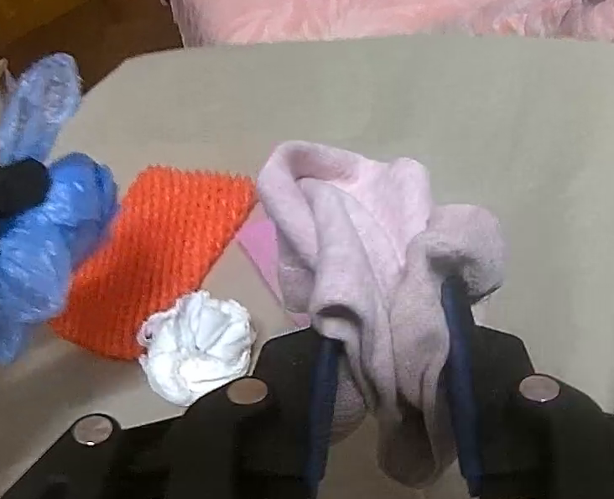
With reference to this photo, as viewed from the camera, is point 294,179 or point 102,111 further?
point 102,111

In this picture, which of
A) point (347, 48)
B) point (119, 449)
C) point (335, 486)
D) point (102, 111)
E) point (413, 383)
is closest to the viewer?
point (119, 449)

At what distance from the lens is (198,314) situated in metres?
0.229

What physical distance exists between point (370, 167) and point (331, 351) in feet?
0.163

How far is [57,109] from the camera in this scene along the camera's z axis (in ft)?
0.591

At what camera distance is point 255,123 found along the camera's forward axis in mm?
408

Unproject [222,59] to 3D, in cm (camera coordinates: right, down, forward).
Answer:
(-9.3, -19.6, 51.5)

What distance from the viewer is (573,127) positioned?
29.8 centimetres

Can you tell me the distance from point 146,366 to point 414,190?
178 millimetres

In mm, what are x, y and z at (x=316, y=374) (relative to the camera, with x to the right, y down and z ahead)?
(1, 22, 90)

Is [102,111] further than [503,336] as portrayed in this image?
Yes

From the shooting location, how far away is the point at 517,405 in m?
0.075

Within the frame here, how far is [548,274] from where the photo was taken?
23.6 cm

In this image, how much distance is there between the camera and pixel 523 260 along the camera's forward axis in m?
0.247

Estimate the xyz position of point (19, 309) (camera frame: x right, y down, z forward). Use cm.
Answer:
(-10.9, 2.7, 17.4)

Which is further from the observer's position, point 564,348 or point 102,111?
point 102,111

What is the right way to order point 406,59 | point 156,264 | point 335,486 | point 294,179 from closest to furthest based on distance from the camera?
point 294,179 → point 335,486 → point 156,264 → point 406,59

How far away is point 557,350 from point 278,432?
0.174 metres

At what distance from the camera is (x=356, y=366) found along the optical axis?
3.94 inches

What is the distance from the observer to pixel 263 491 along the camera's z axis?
2.93 inches

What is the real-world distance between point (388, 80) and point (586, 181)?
191 millimetres

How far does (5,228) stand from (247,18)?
0.603m

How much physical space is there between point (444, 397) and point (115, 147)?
0.436m
